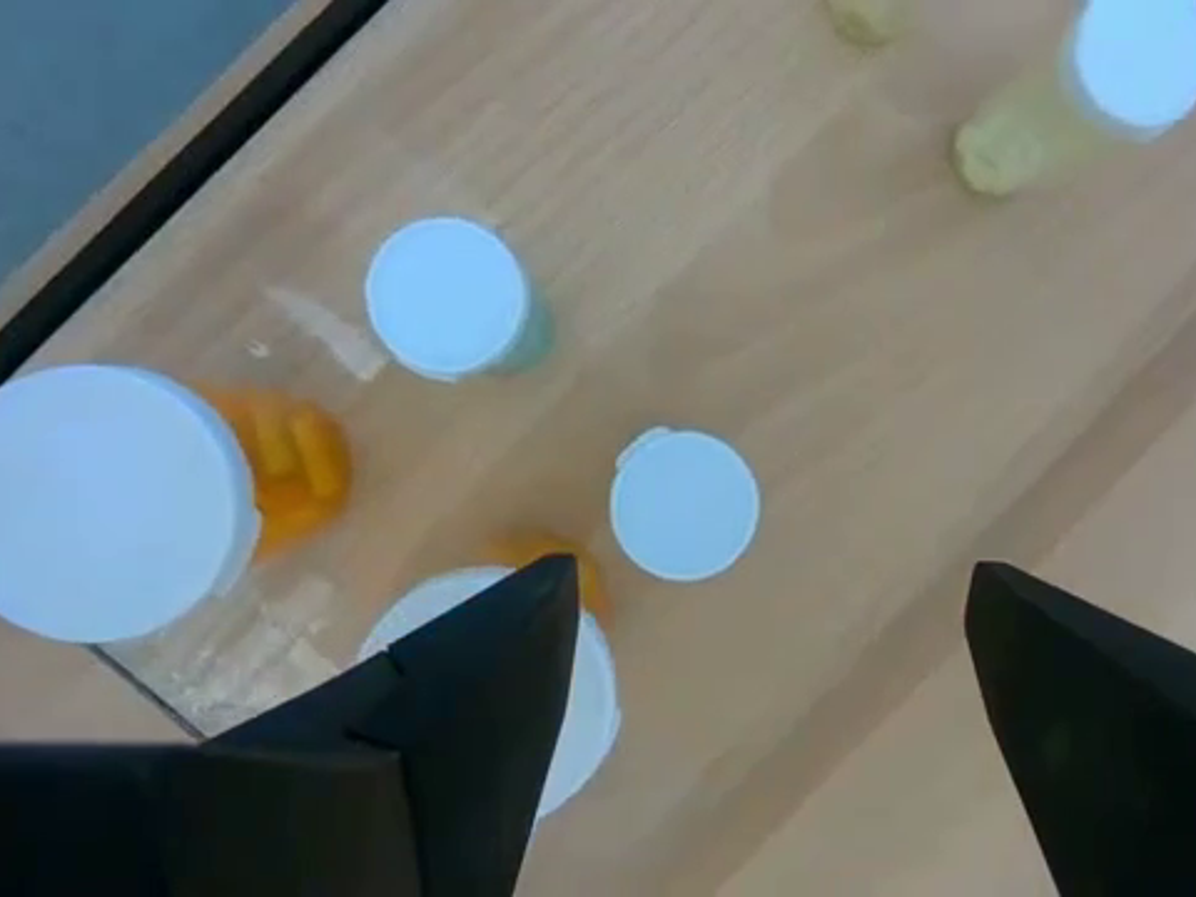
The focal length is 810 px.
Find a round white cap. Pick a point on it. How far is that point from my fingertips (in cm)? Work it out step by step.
Where the fingertips would meet: at (777, 597), depth ≈ 11.0 cm
Round white cap: at (93, 489), depth ≈ 12.6 cm
Forward = object depth − fingertip depth = 12.6 − 11.0 = 1.6 cm
Right of the fingertips ≈ -10.6 cm
Down from the fingertips ≈ -1.4 cm
Total distance = √(forward² + right² + down²) = √(1.6² + (-10.6)² + (-1.4)²) = 10.8 cm
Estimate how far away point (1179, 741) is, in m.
0.064
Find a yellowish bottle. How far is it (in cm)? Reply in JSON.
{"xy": [1097, 100], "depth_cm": 14.4}
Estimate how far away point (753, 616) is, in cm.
20.8
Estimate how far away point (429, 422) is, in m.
0.195
